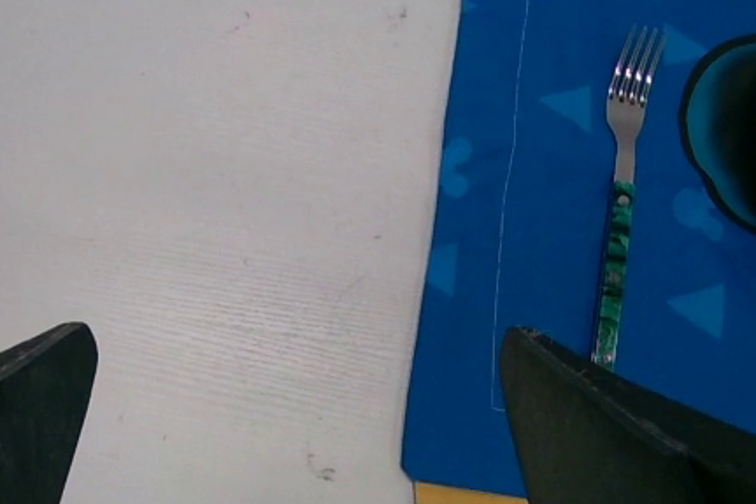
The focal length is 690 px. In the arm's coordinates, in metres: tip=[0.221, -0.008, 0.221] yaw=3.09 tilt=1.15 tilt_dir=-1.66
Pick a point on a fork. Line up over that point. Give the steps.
Fork: at (632, 83)
Spot straight below the gripper: (276, 404)
Gap right in the image ≈ 0.214 m
Gap up in the image ≈ 0.195 m
Image right, in the arm's axes = (cos(yaw), sin(yaw)) = (cos(3.09), sin(3.09)) = (-0.999, 0.052)
Image up, in the arm's axes = (-sin(yaw), cos(yaw)) = (-0.052, -0.999)
Move = gap right × image right + gap up × image up = 0.214 × (-0.999, 0.052) + 0.195 × (-0.052, -0.999) = (-0.224, -0.184) m
Goal = tip + move = (0.221, -0.008) + (-0.224, -0.184) = (-0.003, -0.192) m
Length of the move = √((-0.224)² + (-0.184)²) = 0.290 m
Lined up already (within 0.02 m)? 0.290 ≥ 0.02, so no
